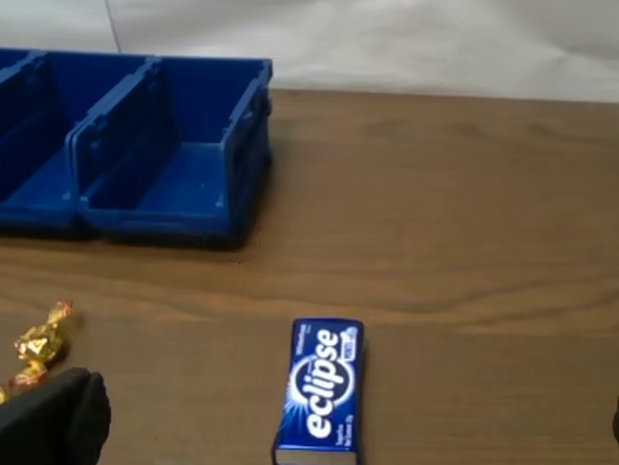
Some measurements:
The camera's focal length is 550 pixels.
fingertip plane to the blue mint box near x=315, y=445 (millimetres): 89
wrist image vertical delta from the gripper's centerline to the blue mint box near x=315, y=445 (millimetres; count up as positive): -133
sideways alignment to the blue mint box near x=315, y=445 (millimetres; positive means right): -25
the gold-wrapped candy near x=42, y=342 offset left or right of the gripper (millimetres; count right as positive): -174
